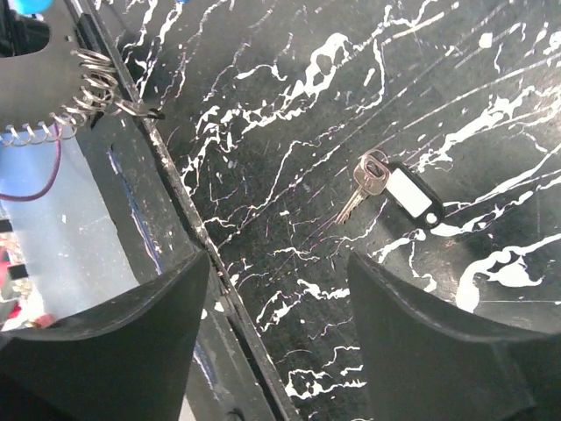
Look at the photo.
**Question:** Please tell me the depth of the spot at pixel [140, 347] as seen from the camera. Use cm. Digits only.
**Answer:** 7.8

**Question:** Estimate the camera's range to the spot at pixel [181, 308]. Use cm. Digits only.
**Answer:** 10.9

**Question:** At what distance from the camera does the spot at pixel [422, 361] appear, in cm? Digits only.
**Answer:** 7.2

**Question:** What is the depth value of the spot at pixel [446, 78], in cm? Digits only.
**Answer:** 19.1

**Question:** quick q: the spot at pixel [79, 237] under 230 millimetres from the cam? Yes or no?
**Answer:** No.

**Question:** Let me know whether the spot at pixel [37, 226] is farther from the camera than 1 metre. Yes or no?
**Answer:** No.

